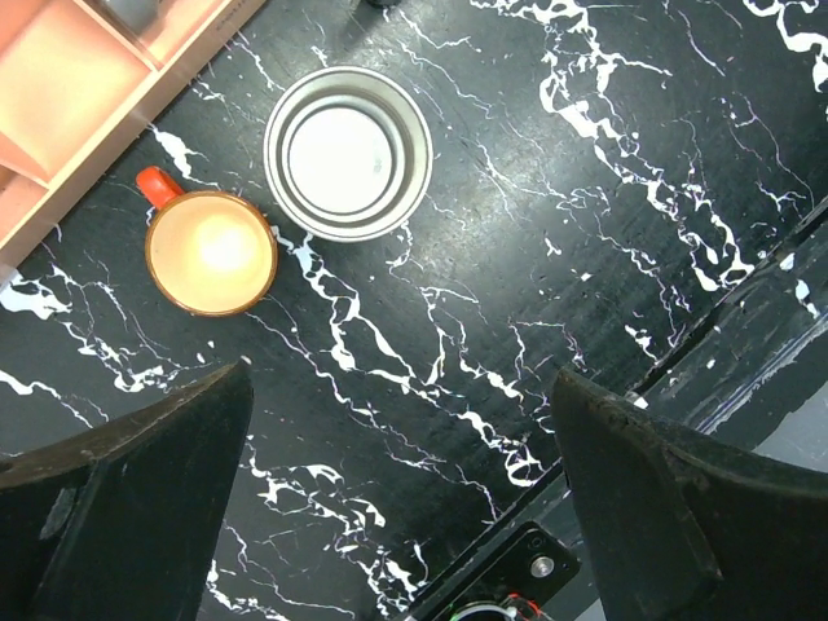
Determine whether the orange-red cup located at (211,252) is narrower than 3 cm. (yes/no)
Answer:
no
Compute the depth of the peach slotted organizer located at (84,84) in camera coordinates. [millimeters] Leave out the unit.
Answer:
254
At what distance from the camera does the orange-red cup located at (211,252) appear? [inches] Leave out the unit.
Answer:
10.4
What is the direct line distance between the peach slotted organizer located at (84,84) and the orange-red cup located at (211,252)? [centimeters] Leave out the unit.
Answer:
10.5
